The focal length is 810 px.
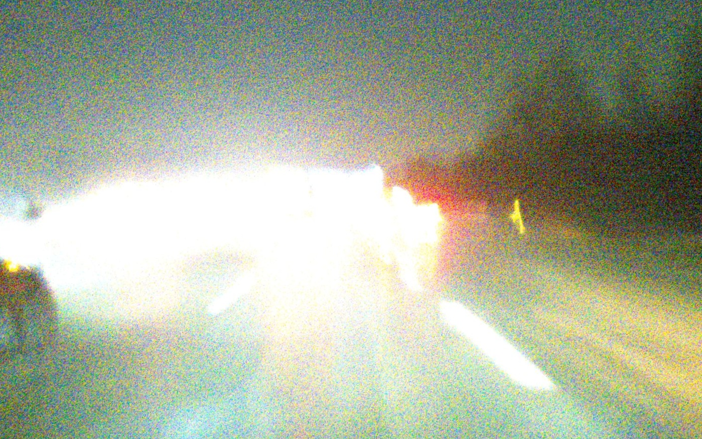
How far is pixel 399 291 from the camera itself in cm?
1550

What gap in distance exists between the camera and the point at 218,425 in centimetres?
610

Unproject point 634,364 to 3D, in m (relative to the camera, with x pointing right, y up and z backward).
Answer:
(2.92, -1.42, -8.32)

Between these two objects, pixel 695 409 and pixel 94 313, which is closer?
pixel 695 409

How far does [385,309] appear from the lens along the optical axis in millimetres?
12767

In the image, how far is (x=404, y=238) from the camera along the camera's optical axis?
42.4m

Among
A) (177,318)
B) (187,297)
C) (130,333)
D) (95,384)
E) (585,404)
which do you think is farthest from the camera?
(187,297)

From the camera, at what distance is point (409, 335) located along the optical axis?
10.0 metres

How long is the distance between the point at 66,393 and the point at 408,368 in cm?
327

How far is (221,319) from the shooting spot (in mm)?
11183

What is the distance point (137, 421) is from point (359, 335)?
441 centimetres

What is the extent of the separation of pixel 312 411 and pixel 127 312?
6425mm

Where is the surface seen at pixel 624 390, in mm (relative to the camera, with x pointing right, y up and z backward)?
(2400, -1431, -7109)

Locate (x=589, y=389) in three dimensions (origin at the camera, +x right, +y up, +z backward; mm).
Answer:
(2105, -1424, -7147)

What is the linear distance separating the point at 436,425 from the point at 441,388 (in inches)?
46.8

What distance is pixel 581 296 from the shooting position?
47.9ft

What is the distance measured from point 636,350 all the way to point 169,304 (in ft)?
23.6

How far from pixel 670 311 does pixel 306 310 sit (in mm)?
5743

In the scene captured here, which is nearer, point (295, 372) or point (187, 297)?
point (295, 372)

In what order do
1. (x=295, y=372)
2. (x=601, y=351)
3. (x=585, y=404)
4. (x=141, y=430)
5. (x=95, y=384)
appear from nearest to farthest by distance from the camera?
(x=141, y=430)
(x=585, y=404)
(x=95, y=384)
(x=295, y=372)
(x=601, y=351)

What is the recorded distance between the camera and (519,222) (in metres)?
60.5

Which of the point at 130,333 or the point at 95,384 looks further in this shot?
the point at 130,333

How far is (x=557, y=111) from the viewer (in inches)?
2409
